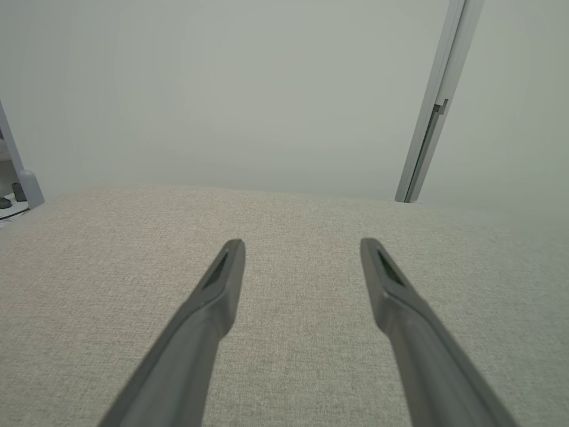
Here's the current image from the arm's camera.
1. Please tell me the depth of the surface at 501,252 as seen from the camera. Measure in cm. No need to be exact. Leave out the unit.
33
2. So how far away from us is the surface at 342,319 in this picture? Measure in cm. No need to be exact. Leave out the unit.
24
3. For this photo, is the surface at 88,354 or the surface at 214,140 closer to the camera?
surface at 88,354
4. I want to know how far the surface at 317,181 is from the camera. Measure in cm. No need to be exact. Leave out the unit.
72
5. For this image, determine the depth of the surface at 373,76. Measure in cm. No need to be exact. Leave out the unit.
59
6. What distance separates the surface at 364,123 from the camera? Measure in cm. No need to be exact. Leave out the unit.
64
